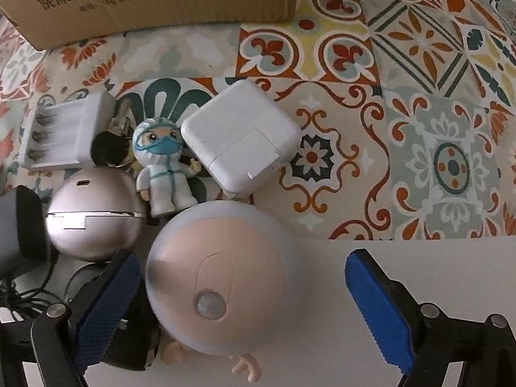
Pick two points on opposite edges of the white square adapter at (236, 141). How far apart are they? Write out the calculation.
Real span ≈ 4.4 cm
Endpoints: (204, 167), (279, 107)
Apparent span = √((279 − 204)² + (167 − 107)²) = 96 px
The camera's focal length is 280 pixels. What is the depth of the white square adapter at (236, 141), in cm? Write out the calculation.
Distance = focal length × real span ÷ apparent span = 280 × 4.4 ÷ 96 = 12.8 cm
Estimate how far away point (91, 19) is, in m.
0.164
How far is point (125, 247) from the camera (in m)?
0.122
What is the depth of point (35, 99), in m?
0.184
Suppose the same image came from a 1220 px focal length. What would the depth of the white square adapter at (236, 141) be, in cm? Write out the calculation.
Distance = focal length × real span ÷ apparent span = 1220 × 4.4 ÷ 96 = 55.9 cm
